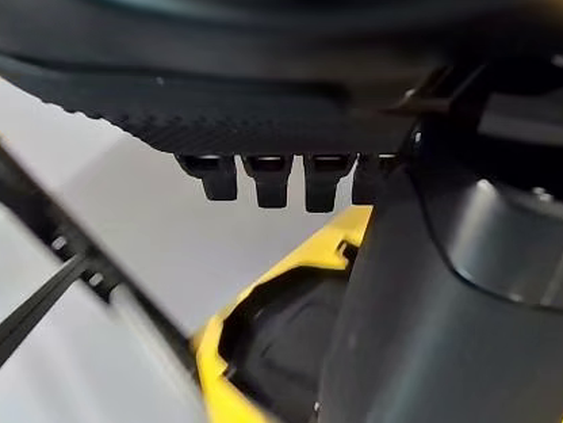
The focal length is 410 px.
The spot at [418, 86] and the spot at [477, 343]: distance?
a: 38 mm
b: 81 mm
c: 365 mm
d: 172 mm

a

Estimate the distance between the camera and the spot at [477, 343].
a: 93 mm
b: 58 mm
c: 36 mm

b

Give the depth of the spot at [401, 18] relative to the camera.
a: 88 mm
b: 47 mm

b

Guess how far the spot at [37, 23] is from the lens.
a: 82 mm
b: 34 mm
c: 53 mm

c

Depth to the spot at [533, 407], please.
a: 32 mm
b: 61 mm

b

